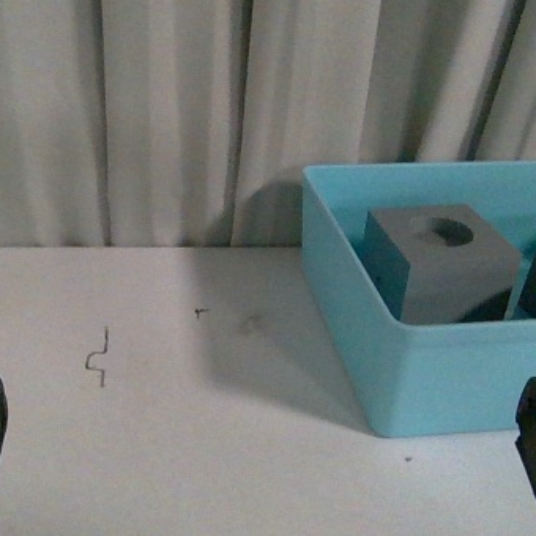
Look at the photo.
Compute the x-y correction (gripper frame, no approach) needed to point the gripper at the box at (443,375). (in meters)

Right: 0.149 m / down: 0.195 m

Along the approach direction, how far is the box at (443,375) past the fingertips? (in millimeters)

224 mm

